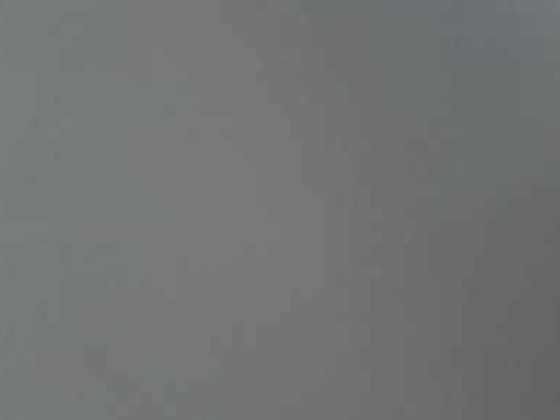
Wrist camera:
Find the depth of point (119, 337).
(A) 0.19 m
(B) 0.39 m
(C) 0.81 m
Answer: B
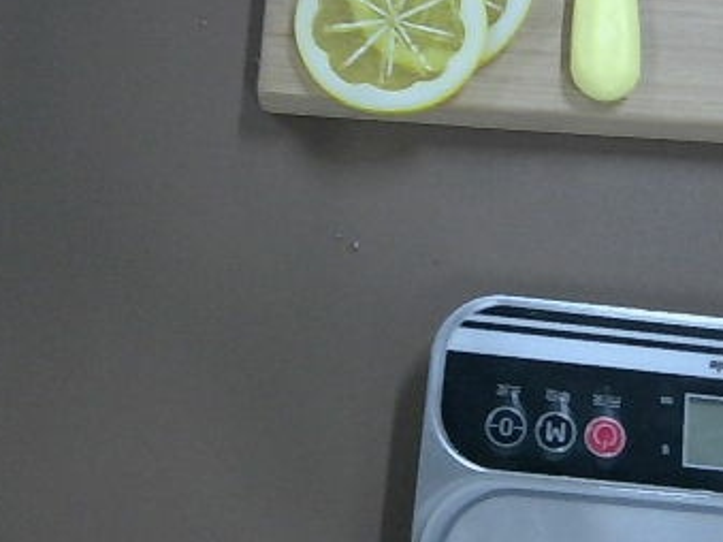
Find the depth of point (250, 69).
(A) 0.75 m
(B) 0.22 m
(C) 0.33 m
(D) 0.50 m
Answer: C
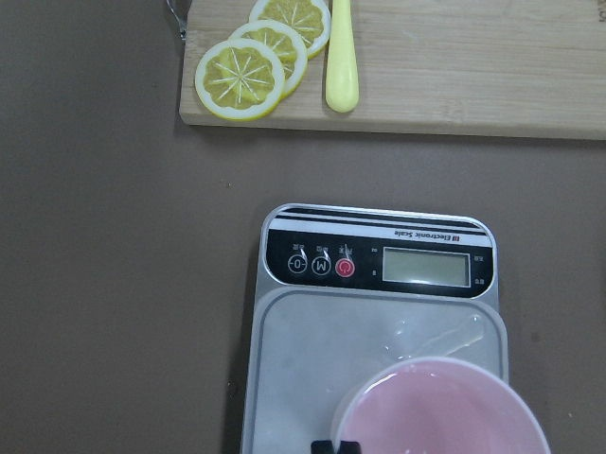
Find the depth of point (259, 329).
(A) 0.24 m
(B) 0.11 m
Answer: A
